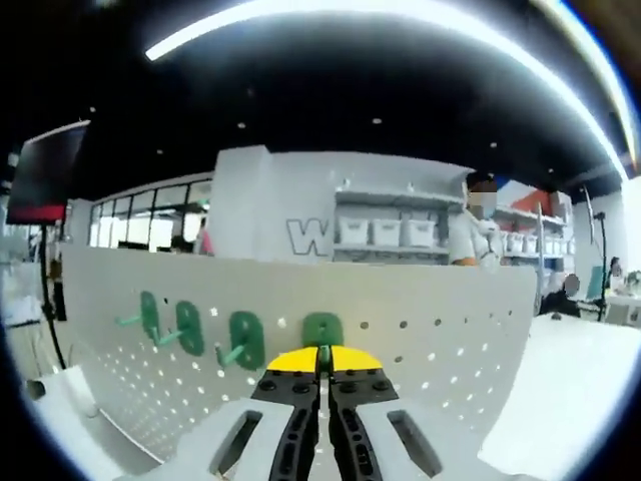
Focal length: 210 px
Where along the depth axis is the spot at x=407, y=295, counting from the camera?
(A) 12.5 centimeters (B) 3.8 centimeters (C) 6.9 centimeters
A

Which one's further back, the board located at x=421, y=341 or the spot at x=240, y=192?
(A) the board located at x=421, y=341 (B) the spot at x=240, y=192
B

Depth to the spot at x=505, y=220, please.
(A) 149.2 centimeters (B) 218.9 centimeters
B

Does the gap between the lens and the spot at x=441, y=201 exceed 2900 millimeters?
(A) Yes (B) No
B

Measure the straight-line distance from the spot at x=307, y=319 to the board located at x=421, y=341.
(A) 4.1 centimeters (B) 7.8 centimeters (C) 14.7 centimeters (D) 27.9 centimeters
B

